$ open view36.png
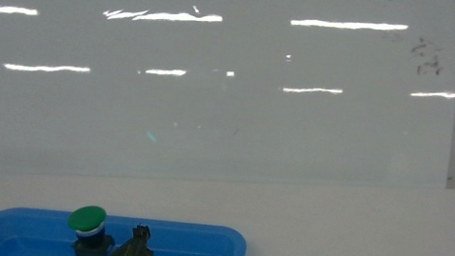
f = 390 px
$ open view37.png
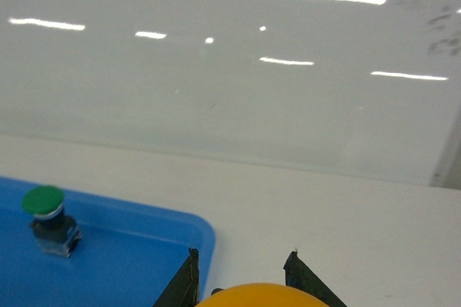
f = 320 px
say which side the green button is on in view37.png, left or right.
Left

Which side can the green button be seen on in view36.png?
Left

